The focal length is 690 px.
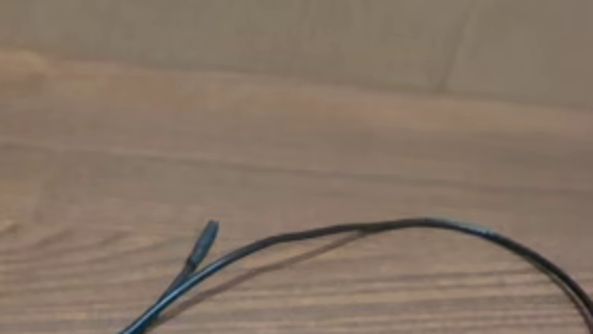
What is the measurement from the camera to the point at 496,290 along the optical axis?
433 mm

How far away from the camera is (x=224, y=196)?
45.0cm

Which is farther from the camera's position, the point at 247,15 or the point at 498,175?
the point at 247,15

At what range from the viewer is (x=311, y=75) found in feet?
2.123

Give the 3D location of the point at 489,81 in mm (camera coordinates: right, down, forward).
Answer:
(175, -80, 690)

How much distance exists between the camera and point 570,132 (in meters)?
0.664

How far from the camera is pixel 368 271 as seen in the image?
1.375 feet

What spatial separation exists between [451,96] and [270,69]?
173mm

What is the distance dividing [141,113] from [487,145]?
0.285 metres

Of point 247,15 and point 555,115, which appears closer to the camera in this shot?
point 247,15

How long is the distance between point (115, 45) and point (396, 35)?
251 mm

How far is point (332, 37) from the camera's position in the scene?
63.2 cm

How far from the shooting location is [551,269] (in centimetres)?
46.2

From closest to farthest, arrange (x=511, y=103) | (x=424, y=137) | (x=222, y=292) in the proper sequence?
(x=222, y=292) → (x=424, y=137) → (x=511, y=103)

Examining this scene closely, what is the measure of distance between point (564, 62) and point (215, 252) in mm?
439

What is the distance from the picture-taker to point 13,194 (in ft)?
1.303

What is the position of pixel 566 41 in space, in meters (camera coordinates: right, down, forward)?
(0.239, -0.115, 0.686)

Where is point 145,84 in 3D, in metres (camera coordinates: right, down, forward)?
(-0.127, -0.070, 0.569)

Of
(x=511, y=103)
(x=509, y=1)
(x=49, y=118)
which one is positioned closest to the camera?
(x=49, y=118)

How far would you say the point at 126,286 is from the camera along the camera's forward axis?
35.5 cm

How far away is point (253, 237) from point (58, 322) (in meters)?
0.137

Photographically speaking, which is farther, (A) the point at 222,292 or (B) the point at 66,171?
(B) the point at 66,171

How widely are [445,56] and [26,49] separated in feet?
1.244
